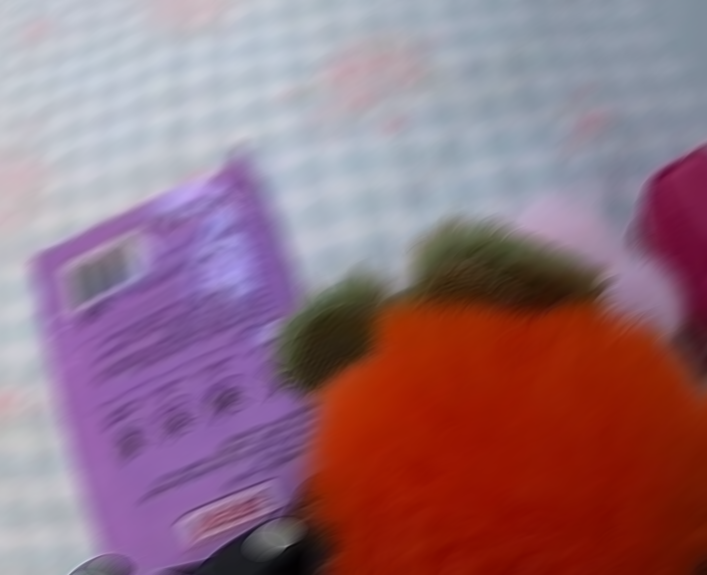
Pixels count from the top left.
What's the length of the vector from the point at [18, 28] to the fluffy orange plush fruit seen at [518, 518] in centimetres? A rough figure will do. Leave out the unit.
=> 32
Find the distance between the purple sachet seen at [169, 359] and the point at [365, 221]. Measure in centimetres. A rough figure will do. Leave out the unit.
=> 8
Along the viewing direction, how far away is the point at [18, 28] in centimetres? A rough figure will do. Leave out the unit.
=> 26
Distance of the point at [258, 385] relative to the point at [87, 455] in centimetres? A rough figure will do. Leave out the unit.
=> 7
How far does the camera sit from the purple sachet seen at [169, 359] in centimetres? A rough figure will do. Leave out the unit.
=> 19
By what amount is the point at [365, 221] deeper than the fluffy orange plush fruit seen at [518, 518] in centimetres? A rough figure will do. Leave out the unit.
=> 12
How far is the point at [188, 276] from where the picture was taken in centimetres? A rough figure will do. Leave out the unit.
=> 20
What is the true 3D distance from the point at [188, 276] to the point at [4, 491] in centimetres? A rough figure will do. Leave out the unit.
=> 10
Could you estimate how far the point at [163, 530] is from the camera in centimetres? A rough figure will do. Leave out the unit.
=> 17
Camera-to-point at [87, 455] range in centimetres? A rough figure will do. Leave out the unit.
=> 18
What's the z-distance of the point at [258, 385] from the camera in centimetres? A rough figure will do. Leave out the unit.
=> 18
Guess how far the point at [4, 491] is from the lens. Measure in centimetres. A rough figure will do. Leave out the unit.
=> 18
